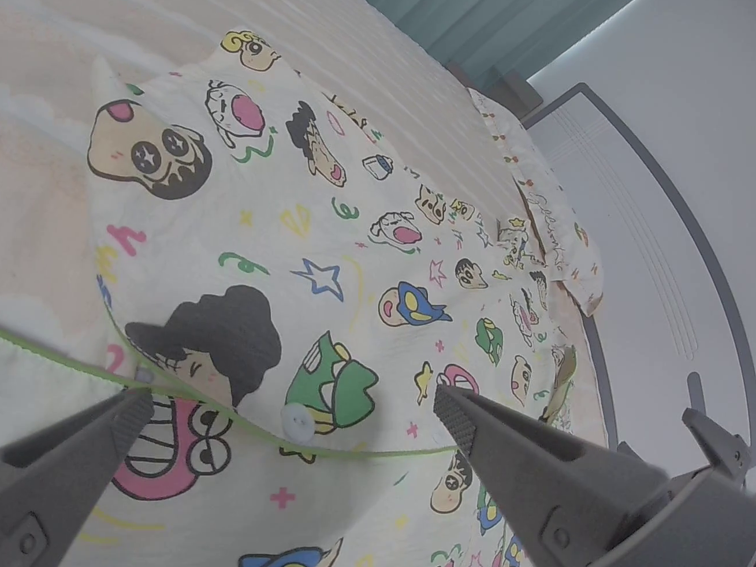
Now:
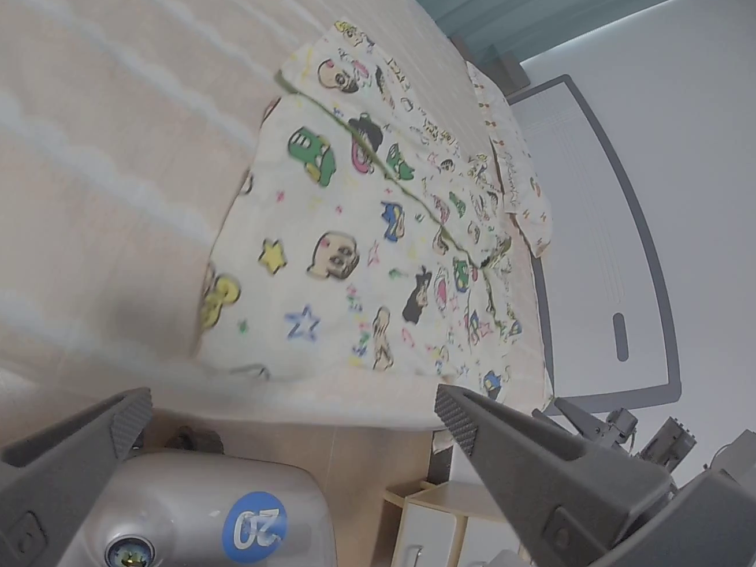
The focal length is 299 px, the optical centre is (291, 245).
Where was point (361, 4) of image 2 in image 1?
[298, 26]
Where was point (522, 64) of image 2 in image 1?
[530, 81]
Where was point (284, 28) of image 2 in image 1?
[33, 96]
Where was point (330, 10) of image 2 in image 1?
[207, 35]
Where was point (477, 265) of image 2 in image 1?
hidden
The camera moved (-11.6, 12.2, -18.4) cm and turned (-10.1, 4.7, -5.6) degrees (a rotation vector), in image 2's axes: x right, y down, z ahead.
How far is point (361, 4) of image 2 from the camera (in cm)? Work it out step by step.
In image 1: (298, 26)
Lens distortion: too large to triangulate
Depth by eye ≈ 45.3 cm
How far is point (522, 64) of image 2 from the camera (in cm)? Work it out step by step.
In image 1: (530, 81)
Lens distortion: too large to triangulate
Depth by eye ≈ 127.3 cm
